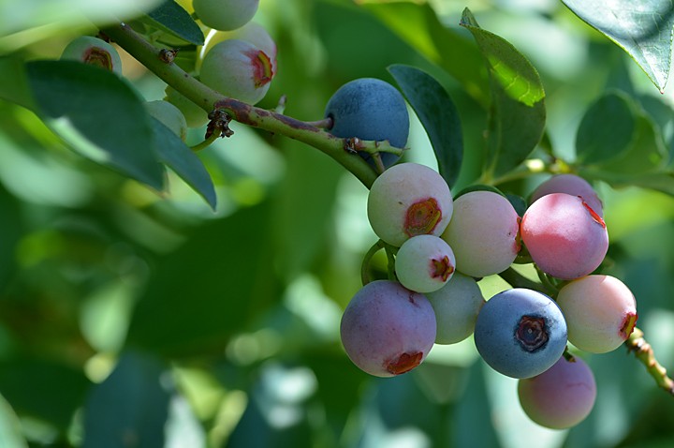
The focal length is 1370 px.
From the viewpoint of this photo, the berry cluster seen at (475, 254) is 22.8 centimetres away.
From the viewpoint of this photo, the ripe blue blueberry seen at (520, 333) is 22.3 centimetres away.
From the viewpoint of this photo, the berry stem seen at (246, 110) is 22.4 centimetres away.
From the viewpoint of this photo, the purple berry seen at (388, 328) is 22.0 centimetres away.
From the viewpoint of this photo, the unripe green berry seen at (408, 203) is 22.1 centimetres away.
From the viewpoint of this photo, the surface at (402, 317) is 22.0 centimetres away.
Relative to the camera, the surface at (21, 14) sits at a depth of 18.8 centimetres.
